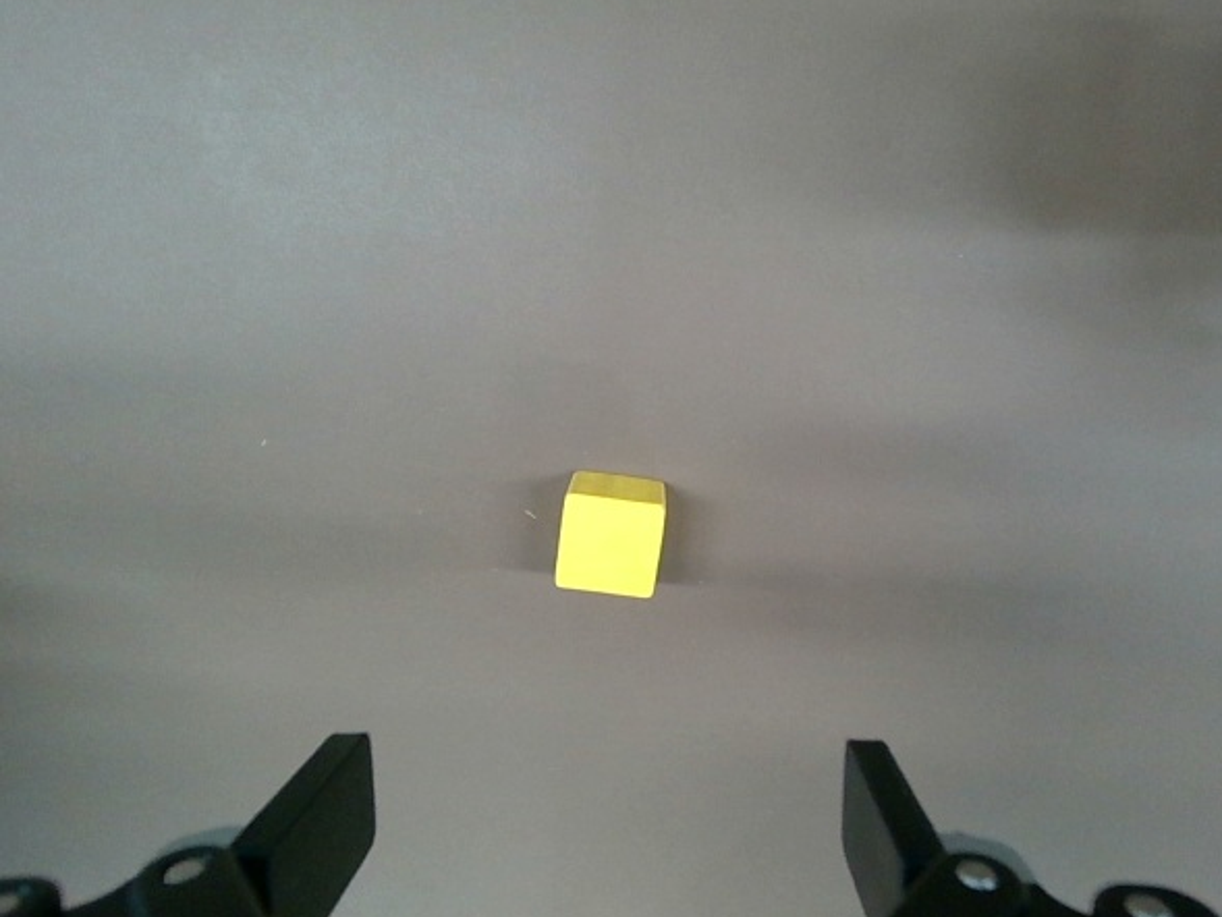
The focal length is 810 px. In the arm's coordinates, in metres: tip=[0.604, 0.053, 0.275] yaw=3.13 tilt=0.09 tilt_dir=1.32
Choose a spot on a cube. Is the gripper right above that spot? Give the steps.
Cube: pixel (613, 534)
Where the gripper would land: (652, 486)
Offset right in the picture ≈ -0.020 m
Offset up in the picture ≈ -0.018 m
Picture right, in the arm's axes = (cos(yaw), sin(yaw)) = (cos(3.13), sin(3.13)) = (-1.000, 0.012)
Picture up, in the arm's axes = (-sin(yaw), cos(yaw)) = (-0.012, -1.000)
Move = offset right × picture right + offset up × picture up = -0.020 × (-1.000, 0.012) + (-0.018) × (-0.012, -1.000) = (0.020, 0.018) m
New position = tip + move = (0.604, 0.053) + (0.020, 0.018) = (0.624, 0.071) m
Length of the move = √(0.020² + 0.018²) = 0.027 m
Lined up (within 0.02 m)? 0.027 ≥ 0.02, so no
